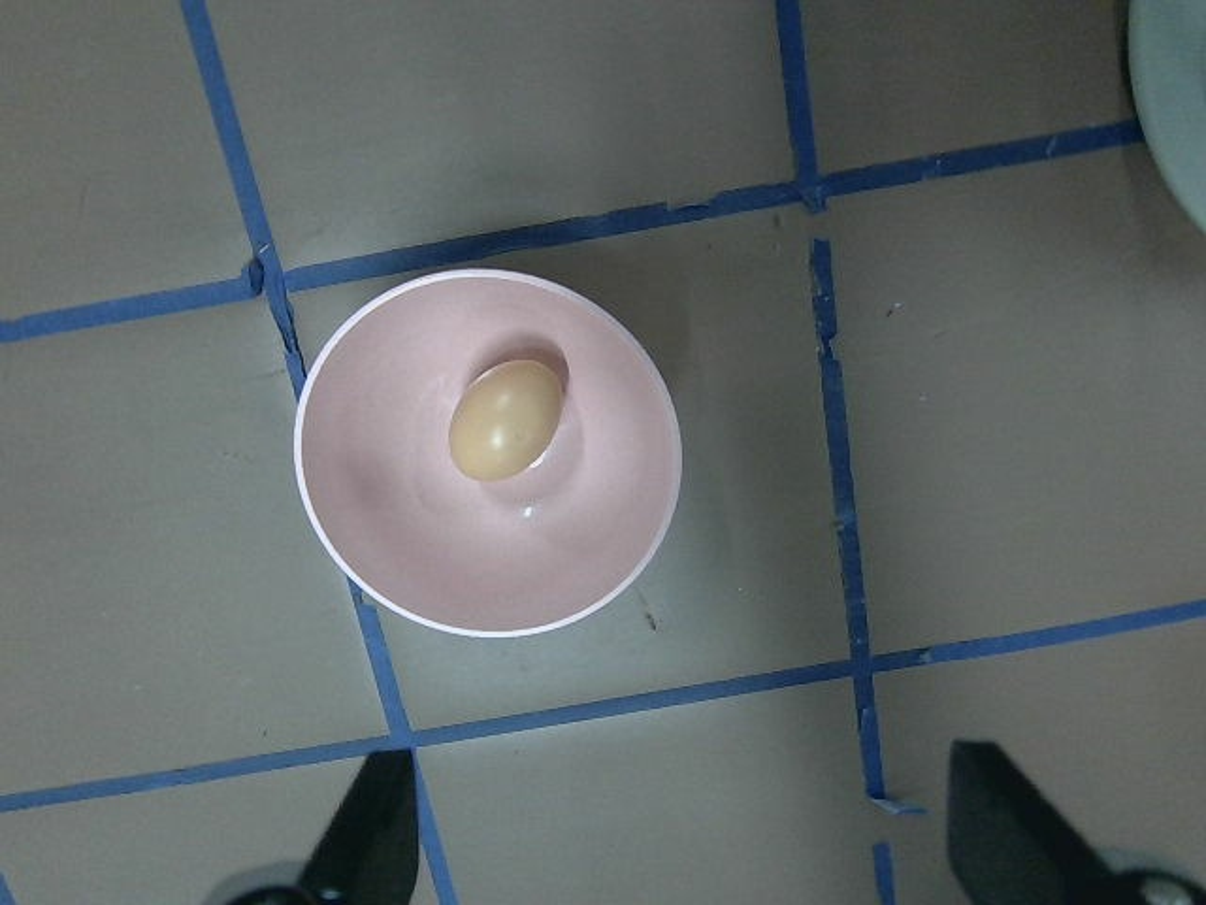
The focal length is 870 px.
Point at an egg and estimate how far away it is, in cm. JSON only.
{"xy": [509, 413], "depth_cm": 36.2}
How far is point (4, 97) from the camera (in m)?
0.361
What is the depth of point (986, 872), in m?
0.131
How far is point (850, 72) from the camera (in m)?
0.365
